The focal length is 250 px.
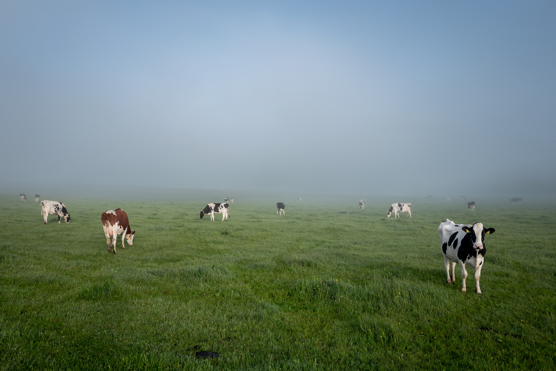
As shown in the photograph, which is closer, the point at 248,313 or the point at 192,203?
the point at 248,313

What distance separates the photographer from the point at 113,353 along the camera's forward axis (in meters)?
4.38

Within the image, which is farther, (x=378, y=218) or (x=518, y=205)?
(x=518, y=205)

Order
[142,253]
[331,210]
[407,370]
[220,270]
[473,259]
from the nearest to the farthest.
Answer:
[407,370]
[473,259]
[220,270]
[142,253]
[331,210]

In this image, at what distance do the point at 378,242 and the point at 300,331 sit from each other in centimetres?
1227

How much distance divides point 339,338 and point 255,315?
202cm

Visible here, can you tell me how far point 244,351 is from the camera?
15.4 feet

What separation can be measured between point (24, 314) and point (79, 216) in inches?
966

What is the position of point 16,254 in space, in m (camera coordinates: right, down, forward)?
(-10.84, 2.86, 10.43)

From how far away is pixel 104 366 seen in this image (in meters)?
4.09

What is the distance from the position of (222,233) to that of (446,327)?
14795 mm

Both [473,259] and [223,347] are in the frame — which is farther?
[473,259]

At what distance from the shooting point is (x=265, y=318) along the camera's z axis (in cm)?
594

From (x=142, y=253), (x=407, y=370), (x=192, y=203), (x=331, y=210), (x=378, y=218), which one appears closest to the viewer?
(x=407, y=370)

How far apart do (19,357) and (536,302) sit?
1158 centimetres

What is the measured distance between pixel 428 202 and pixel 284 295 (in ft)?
255

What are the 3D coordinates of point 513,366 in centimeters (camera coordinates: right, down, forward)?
(415, 319, 443)

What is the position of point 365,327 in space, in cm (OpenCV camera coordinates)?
(193, 313, 555)

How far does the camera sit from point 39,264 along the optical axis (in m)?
9.80

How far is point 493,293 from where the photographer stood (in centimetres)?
755

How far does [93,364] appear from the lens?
409cm

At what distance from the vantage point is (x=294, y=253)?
42.5ft

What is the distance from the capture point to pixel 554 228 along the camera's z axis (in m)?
21.4
